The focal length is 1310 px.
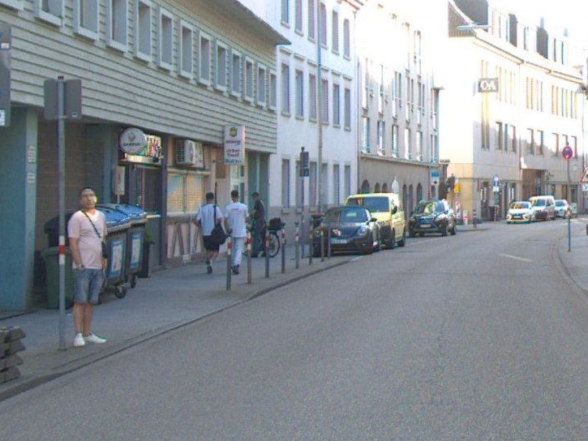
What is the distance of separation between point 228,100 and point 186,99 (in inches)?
185

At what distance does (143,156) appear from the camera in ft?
91.1

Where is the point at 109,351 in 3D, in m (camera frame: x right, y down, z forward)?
(-1.99, 1.37, 14.91)

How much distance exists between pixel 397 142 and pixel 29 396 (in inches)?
2205

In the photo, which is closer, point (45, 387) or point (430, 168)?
point (45, 387)

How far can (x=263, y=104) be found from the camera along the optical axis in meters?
40.0

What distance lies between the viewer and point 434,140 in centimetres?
7709

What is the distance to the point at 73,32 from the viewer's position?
2246 centimetres

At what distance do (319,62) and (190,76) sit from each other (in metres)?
19.9

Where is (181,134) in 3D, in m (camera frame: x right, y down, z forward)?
(-2.51, -1.86, 30.20)

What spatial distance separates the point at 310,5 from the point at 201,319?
1260 inches

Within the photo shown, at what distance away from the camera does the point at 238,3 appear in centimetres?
3372

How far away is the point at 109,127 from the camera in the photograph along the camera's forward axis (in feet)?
84.7

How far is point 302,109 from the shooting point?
48.0m

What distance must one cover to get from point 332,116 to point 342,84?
2385 millimetres

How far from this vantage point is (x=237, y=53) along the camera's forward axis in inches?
1421

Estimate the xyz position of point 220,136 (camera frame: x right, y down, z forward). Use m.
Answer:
(-1.87, -2.07, 34.44)

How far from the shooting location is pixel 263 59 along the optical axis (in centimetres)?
4040

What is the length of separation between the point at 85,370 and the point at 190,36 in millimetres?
18397
